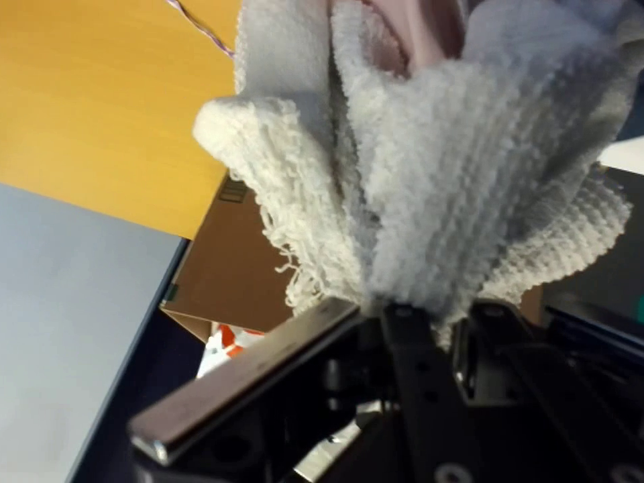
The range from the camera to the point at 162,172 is 920 millimetres.
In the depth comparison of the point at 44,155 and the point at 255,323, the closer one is the point at 255,323.
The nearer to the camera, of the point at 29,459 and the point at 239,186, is the point at 239,186.
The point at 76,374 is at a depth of 2063 millimetres.
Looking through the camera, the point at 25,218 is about 2185 millimetres away.
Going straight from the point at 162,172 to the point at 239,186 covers 239 millimetres.
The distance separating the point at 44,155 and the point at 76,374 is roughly 1367 millimetres.
